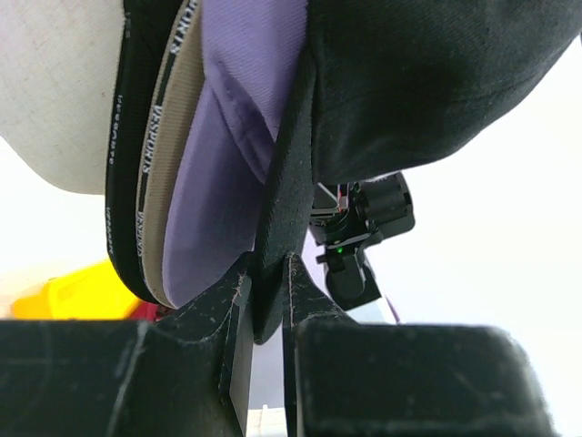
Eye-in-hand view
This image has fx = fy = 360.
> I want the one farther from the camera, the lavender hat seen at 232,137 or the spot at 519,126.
the spot at 519,126
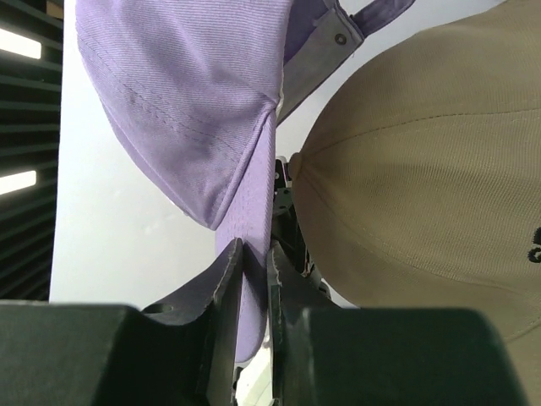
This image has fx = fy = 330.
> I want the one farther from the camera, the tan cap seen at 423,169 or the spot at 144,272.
the spot at 144,272
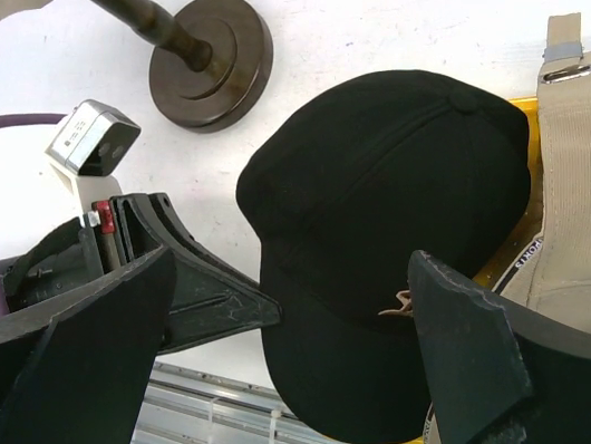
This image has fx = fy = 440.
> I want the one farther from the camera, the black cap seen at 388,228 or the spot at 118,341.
the black cap seen at 388,228
